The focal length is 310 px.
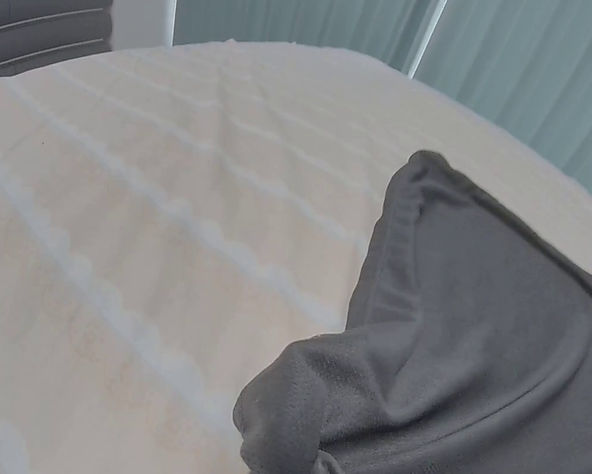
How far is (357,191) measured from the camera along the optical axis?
288mm

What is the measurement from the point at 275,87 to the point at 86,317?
17.66 inches

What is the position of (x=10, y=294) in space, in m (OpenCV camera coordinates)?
(-0.150, 0.023, 0.124)

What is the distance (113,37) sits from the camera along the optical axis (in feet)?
5.267

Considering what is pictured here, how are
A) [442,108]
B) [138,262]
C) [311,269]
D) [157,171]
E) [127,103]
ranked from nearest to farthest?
[138,262]
[311,269]
[157,171]
[127,103]
[442,108]

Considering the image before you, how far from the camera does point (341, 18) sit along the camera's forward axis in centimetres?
140.2

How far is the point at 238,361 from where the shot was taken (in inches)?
5.32

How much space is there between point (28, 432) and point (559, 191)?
3.297ft

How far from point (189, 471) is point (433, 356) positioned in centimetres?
13.5

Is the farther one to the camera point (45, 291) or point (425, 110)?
point (425, 110)

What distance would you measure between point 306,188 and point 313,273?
9.7 cm

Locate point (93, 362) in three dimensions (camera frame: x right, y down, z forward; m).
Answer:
(-0.092, 0.053, 0.114)

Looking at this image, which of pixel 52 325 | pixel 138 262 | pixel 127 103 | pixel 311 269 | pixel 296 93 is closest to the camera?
pixel 52 325

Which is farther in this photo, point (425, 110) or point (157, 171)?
point (425, 110)

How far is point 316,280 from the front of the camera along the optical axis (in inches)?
7.42

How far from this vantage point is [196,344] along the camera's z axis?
5.36 inches

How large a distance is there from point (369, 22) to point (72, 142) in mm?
1568

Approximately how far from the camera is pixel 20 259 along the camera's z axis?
0.140m

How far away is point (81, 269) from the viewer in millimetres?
148

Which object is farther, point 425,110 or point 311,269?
point 425,110

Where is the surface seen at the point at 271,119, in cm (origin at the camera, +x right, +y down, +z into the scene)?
(-2.9, -14.2, 36.7)

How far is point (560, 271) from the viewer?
0.294 metres

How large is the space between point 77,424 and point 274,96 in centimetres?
44.7
